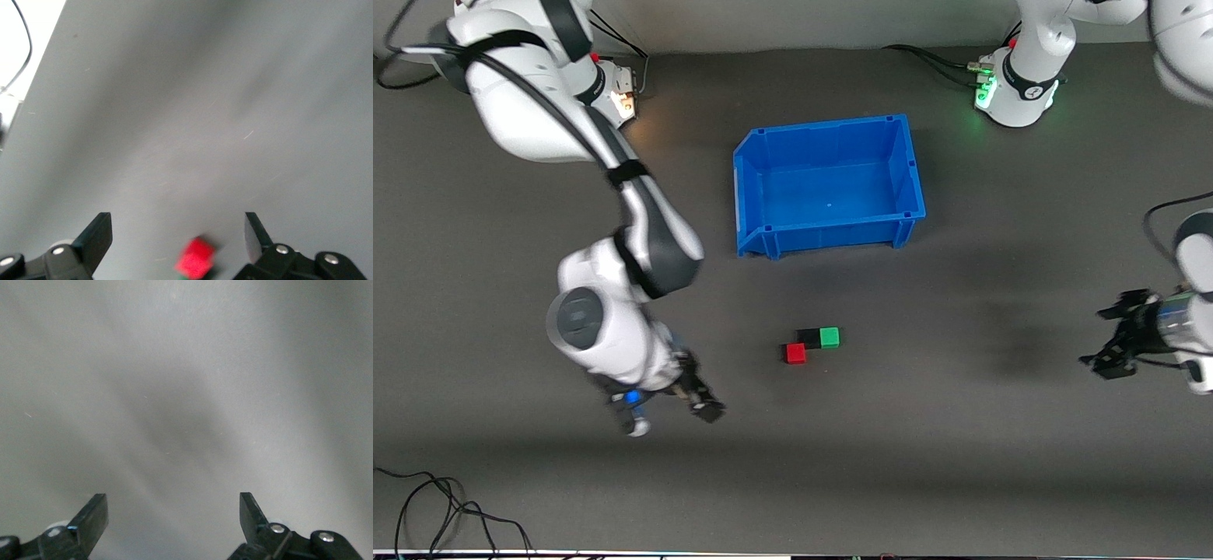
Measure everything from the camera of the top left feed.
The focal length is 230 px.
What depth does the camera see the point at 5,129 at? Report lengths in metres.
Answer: About 0.358 meters
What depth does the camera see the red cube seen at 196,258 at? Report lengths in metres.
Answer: About 0.327 meters
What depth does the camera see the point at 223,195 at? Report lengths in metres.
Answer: About 0.326 meters
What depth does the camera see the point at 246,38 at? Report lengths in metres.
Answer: About 0.273 meters
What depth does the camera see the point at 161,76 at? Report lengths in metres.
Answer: About 0.301 meters
